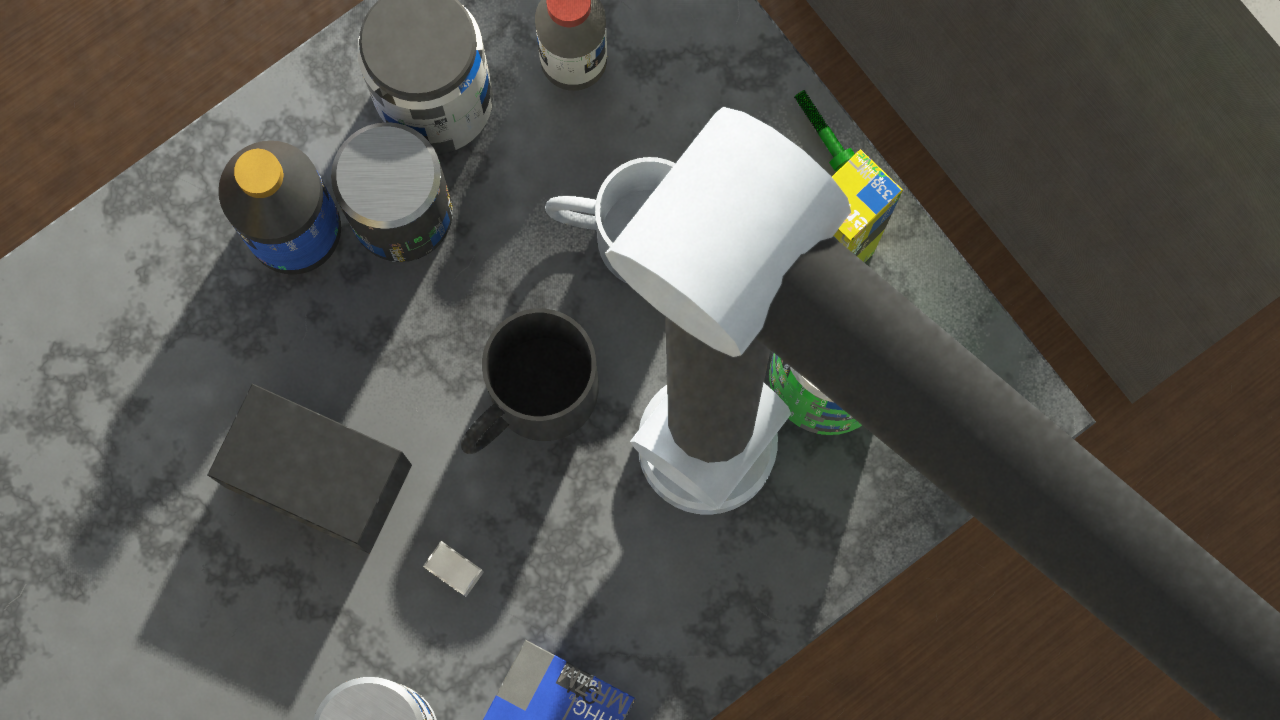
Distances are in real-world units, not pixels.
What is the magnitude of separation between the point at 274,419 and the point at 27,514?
0.205m

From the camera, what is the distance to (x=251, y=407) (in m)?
1.525

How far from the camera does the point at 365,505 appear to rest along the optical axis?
1513mm

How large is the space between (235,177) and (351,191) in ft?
0.278

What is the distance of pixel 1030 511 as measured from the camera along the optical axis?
1.002 m

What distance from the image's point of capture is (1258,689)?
3.396ft

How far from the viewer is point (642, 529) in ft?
5.187

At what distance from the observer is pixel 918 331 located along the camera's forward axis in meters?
0.984

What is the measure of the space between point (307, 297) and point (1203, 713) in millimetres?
1056

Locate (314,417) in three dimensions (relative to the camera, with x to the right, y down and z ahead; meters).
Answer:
(-0.221, 0.039, 1.523)

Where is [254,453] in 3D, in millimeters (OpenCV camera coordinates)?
(-261, 63, 1519)

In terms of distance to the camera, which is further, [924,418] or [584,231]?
[584,231]

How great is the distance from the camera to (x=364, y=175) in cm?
151.3

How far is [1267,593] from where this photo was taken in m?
2.216

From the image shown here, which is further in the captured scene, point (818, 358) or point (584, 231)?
point (584, 231)

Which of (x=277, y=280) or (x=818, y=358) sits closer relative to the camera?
(x=818, y=358)

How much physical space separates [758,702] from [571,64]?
839 millimetres
